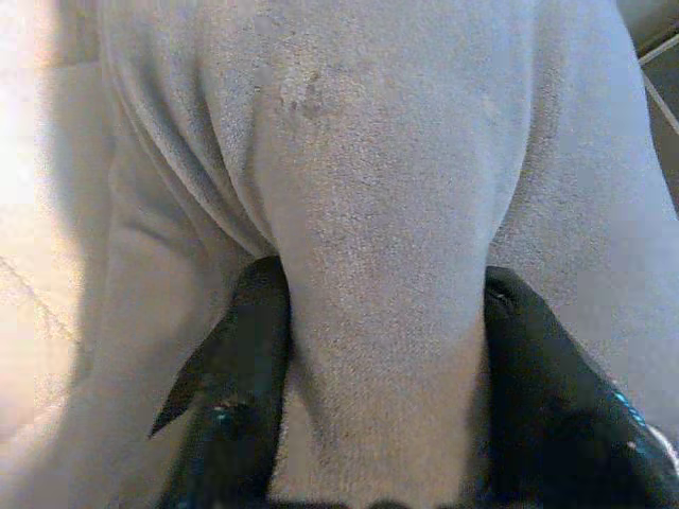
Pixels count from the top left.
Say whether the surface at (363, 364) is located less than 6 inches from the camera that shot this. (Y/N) Y
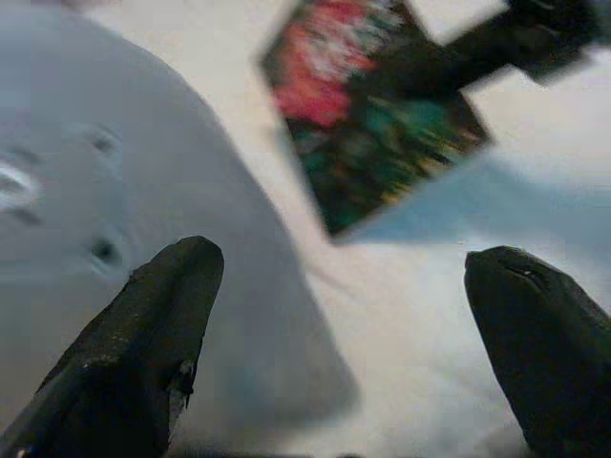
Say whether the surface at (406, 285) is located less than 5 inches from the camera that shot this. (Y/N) N
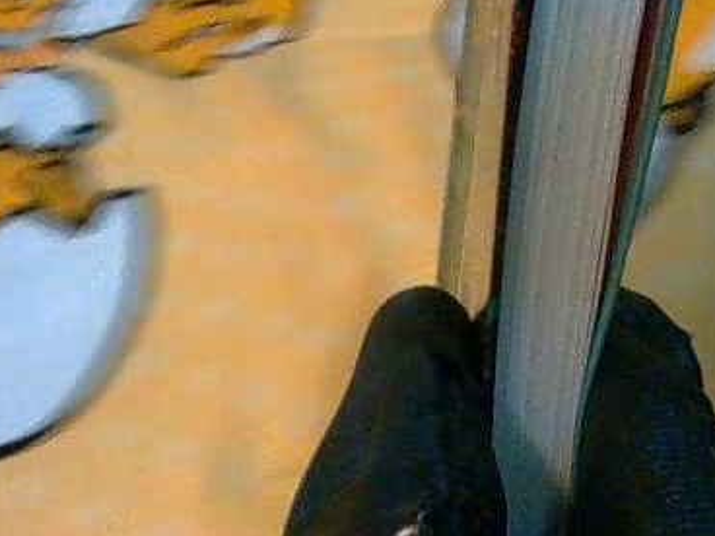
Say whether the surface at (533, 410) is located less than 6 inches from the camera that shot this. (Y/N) Y
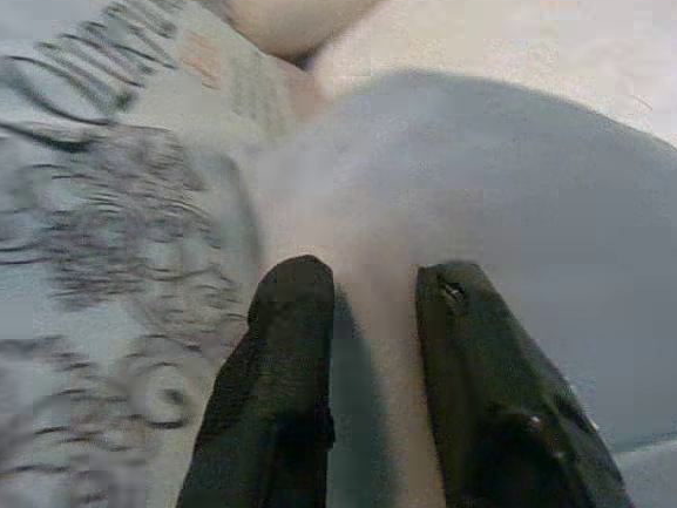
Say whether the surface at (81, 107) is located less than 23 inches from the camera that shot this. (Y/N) Y
